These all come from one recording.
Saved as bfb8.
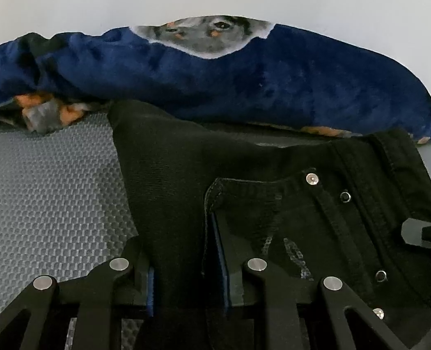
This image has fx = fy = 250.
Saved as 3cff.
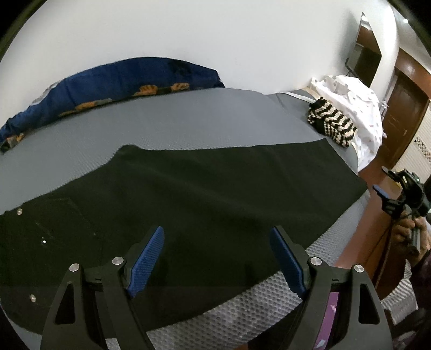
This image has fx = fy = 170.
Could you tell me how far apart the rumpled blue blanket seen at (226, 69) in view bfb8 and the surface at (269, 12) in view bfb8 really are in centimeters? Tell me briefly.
They're about 14.5 cm apart.

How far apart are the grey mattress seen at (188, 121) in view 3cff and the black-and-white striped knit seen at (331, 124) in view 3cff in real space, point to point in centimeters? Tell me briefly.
~63.4 cm

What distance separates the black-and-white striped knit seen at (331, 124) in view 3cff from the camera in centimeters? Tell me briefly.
Around 57.8 cm.

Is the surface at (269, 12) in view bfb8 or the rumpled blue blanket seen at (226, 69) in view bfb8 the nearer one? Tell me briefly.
Going with the rumpled blue blanket seen at (226, 69) in view bfb8.

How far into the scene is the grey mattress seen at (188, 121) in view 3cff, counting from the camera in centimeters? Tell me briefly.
It's about 34.3 cm away.

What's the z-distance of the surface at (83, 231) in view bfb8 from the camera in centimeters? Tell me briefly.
Depth: 15.9 cm.

